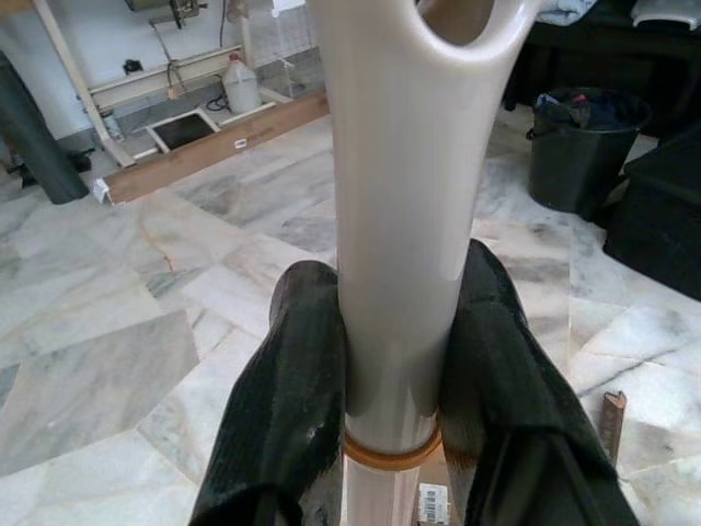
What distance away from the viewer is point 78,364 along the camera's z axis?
40.21 inches

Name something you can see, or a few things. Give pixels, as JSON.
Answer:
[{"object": "handle", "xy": [394, 163]}]

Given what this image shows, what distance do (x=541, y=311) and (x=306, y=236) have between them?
2.185 feet

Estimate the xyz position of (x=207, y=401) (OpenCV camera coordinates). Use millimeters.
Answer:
(-311, 290, 918)

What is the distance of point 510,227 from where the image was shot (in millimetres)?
1242

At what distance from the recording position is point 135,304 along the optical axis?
1.149 metres

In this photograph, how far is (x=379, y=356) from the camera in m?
0.074

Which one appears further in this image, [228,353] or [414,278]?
[228,353]

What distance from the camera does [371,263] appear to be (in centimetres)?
6.4

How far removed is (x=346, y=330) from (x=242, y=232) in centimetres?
130.5

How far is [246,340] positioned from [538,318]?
2.199 ft

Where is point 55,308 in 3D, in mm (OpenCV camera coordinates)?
(-804, 122, 1167)

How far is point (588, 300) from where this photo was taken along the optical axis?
3.354ft

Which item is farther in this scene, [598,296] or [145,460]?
[598,296]

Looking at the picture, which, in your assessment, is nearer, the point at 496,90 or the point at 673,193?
the point at 496,90

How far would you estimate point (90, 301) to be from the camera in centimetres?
117.2

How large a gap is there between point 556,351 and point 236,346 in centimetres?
70.7

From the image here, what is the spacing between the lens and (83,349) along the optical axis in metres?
1.053
